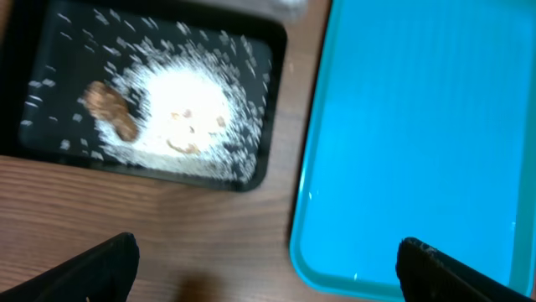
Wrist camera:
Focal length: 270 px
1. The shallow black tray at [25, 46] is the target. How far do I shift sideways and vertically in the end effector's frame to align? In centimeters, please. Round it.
25 centimeters to the left / 5 centimeters up
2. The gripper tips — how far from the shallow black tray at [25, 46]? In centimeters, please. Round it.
33 centimeters
